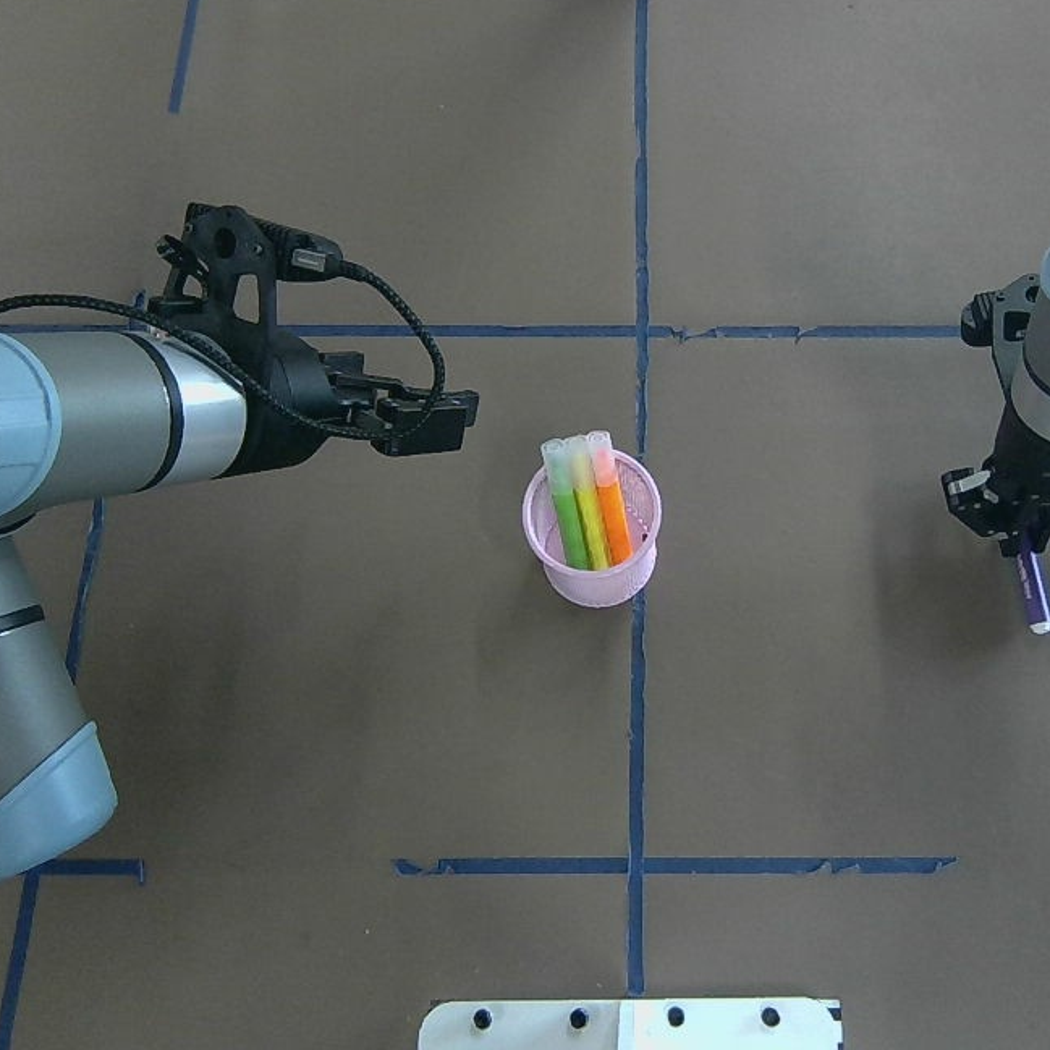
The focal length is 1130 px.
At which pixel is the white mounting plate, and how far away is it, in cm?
(450, 1023), 71.0 cm
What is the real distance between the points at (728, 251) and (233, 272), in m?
0.466
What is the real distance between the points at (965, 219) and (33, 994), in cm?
87.6
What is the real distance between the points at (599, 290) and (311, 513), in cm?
28.2
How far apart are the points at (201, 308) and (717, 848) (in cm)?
47.2
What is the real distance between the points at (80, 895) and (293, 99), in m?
0.645
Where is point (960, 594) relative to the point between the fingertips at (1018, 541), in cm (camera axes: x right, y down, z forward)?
-4.4, 3.9, -0.5
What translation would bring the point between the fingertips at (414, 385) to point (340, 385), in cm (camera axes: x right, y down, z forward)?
-2.1, 0.7, -9.2
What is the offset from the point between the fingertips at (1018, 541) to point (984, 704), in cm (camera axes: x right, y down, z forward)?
-3.4, 11.3, -3.2
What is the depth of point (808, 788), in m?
0.774
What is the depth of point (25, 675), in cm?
51.4
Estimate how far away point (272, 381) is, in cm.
55.9
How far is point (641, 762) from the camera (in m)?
0.782
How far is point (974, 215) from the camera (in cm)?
93.8
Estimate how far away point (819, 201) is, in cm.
94.0
